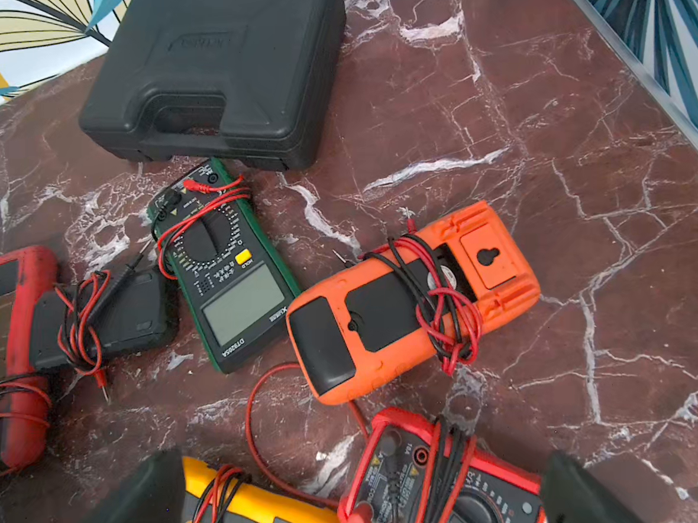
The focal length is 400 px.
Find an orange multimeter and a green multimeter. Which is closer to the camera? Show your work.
Orange multimeter: pixel (359, 338), depth ≈ 26.7 cm
Green multimeter: pixel (225, 261), depth ≈ 33.6 cm
Depths: 26.7 < 33.6
Answer: orange multimeter
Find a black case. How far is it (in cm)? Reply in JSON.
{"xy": [225, 47], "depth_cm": 37.3}
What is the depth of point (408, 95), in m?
0.39
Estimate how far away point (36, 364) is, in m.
0.33
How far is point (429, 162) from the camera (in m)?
0.36
